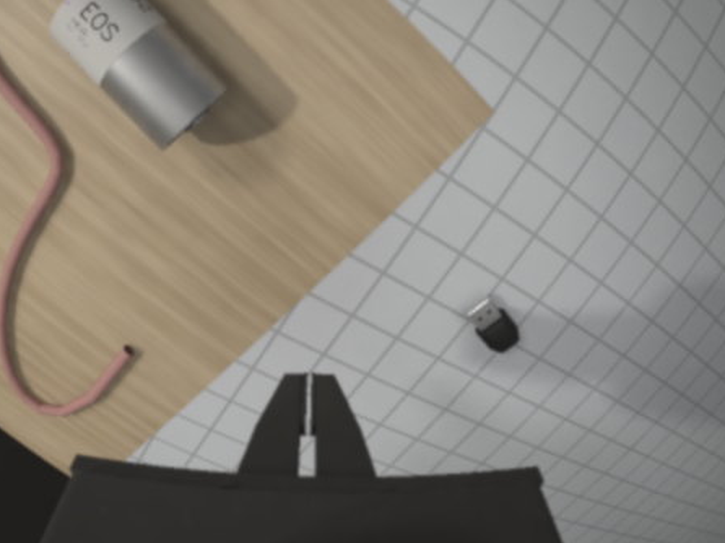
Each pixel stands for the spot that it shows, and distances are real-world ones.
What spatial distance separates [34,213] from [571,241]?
238 mm

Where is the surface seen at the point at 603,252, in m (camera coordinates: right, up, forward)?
(0.116, 0.007, 0.225)

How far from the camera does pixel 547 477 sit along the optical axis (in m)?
0.295

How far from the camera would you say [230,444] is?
25.7 cm

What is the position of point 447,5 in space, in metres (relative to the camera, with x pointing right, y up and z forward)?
(0.034, 0.098, 0.171)

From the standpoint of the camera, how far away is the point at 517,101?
190mm

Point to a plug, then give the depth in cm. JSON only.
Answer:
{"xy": [493, 325], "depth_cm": 22.5}

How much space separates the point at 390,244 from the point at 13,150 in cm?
16.9

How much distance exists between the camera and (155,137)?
6.08 inches

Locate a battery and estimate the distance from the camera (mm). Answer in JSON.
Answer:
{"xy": [135, 57], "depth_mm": 139}

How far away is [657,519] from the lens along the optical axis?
349 mm

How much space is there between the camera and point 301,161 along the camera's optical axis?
0.192 m

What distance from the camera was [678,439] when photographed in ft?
0.986

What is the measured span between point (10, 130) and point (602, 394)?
1.080 feet

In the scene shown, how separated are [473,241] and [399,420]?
0.103 m

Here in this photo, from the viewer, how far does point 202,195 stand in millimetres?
194
